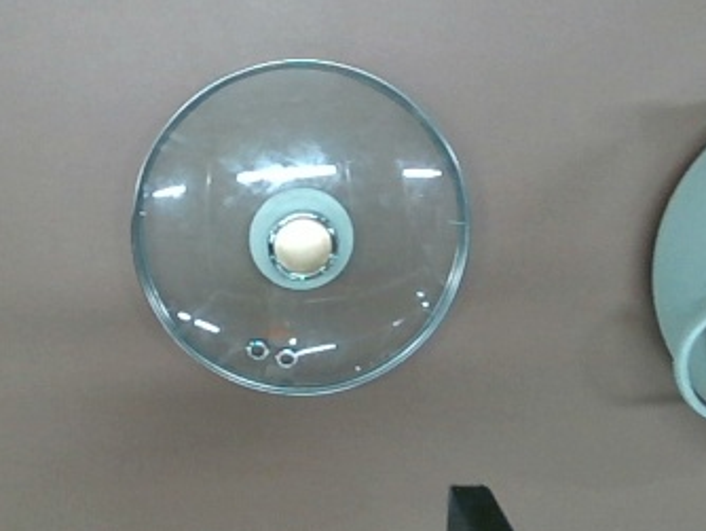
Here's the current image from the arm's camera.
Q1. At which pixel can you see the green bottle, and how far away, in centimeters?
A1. I don't see the green bottle anywhere in the frame.

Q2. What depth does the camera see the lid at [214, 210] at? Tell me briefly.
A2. I'd say 57.7 cm.

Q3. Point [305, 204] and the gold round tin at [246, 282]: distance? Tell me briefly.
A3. I don't see any gold round tin in this image.

